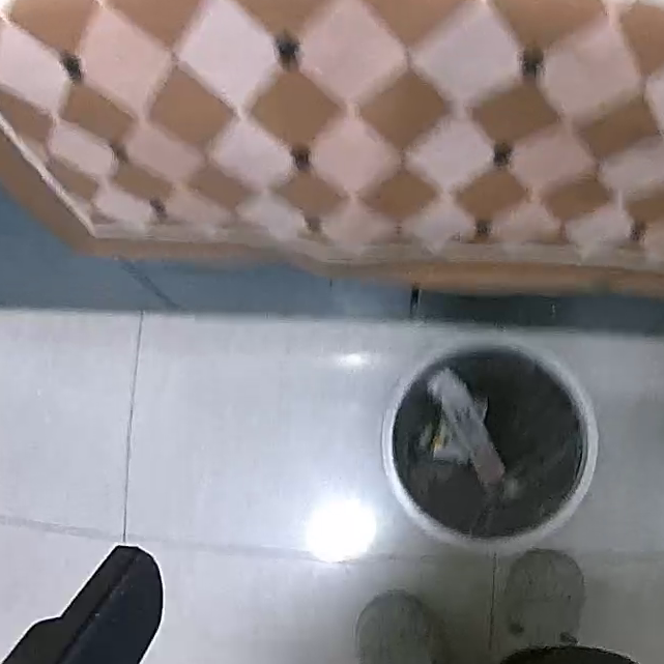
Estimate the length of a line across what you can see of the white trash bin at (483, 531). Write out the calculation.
Physical size ≈ 23.0 cm
Edge pixels: (387, 444), (594, 444)
Size in the image = 594 - 387 = 207 px
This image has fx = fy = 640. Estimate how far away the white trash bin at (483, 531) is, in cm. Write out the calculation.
Depth = focal length × physical size / size in the image = 640 × 23.0 / 207 = 71.1 cm
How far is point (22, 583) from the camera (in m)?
0.845
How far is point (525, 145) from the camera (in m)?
0.335
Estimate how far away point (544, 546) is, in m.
0.897
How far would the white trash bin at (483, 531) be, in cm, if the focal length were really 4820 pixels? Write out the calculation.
Depth = focal length × physical size / size in the image = 4820 × 23.0 / 207 = 535.6 cm
